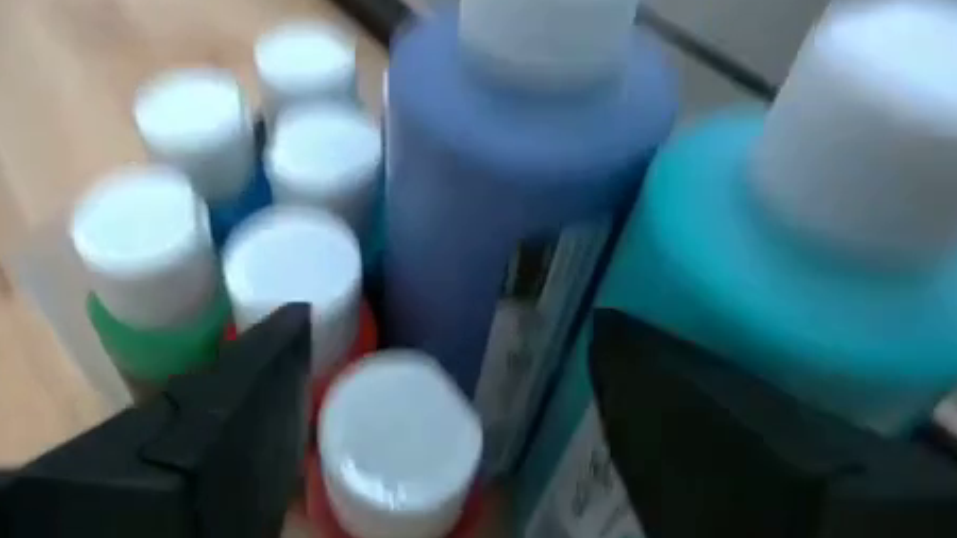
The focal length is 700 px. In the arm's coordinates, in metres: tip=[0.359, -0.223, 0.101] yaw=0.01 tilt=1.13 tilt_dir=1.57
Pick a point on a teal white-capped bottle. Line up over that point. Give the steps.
Teal white-capped bottle: pixel (817, 256)
Where the gripper would land: (447, 402)
Gap right in the picture ≈ 0.042 m
Gap up in the picture ≈ -0.007 m (measured parallel to the ground, though from here the point appears above the landing spot)
Picture right, in the arm's axes = (cos(yaw), sin(yaw)) = (cos(0.01), sin(0.01)) = (1.000, 0.010)
Picture up, in the arm's axes = (-sin(yaw), cos(yaw)) = (-0.010, 1.000)
Move = gap right × picture right + gap up × picture up = 0.042 × (1.000, 0.010) + (-0.007) × (-0.010, 1.000) = (0.042, -0.007) m
Target = tip + move = (0.359, -0.223) + (0.042, -0.007) = (0.401, -0.230) m
Length of the move = √(0.042² + (-0.007)²) = 0.043 m
Lined up already (within 0.02 m)? 0.043 ≥ 0.02, so no
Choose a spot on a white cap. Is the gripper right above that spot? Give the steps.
White cap: pixel (400, 434)
Where the gripper would land: (447, 402)
Gap right in the picture ≈ -0.008 m
Gap up in the picture ≈ -0.006 m
Picture right, in the arm's axes = (cos(yaw), sin(yaw)) = (cos(0.01), sin(0.01)) = (1.000, 0.010)
Picture up, in the arm's axes = (-sin(yaw), cos(yaw)) = (-0.010, 1.000)
Move = gap right × picture right + gap up × picture up = -0.008 × (1.000, 0.010) + (-0.006) × (-0.010, 1.000) = (-0.008, -0.006) m
Target = tip + move = (0.359, -0.223) + (-0.008, -0.006) = (0.351, -0.229) m
Length of the move = √((-0.008)² + (-0.006)²) = 0.010 m
Lined up (within 0.02 m)? 0.010 < 0.02, so yes
